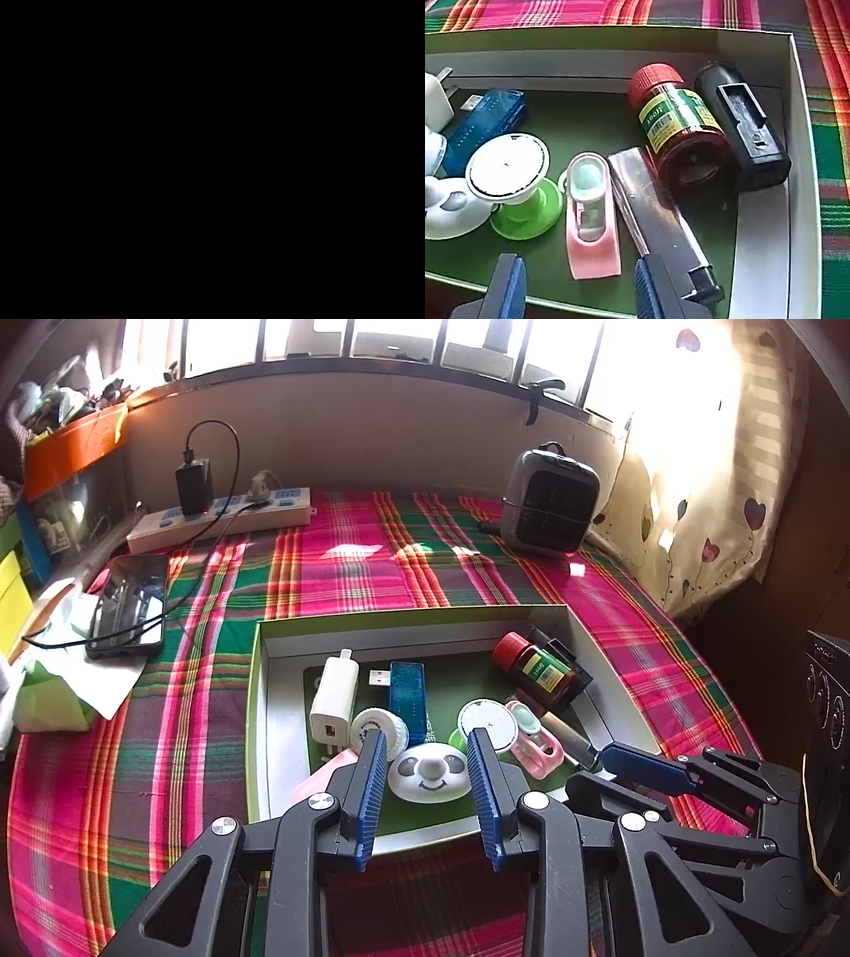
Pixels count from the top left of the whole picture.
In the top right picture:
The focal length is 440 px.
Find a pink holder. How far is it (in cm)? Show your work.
Position in the image: (593, 222)
Edges: (565, 218), (614, 213)
Size in pixels = √((614 - 565)² + (218 - 213)²) = 49 px
Physical size ≈ 1.8 cm
Depth = focal length × physical size / size in pixels = 440 × 1.8 / 49 = 16.2 cm
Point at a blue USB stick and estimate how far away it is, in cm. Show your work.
Position in the image: (490, 122)
Edges: (444, 156), (517, 91)
Size in pixels = √((517 - 444)² + (156 - 91)²) = 98 px
Physical size ≈ 5.1 cm
Depth = focal length × physical size / size in pixels = 440 × 5.1 / 98 = 22.9 cm
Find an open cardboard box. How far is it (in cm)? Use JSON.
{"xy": [805, 179], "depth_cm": 14.9}
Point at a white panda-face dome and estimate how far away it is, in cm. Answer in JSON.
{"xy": [443, 211], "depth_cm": 17.4}
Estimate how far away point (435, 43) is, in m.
0.257
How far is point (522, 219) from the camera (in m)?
0.184
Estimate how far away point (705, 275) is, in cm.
14.7
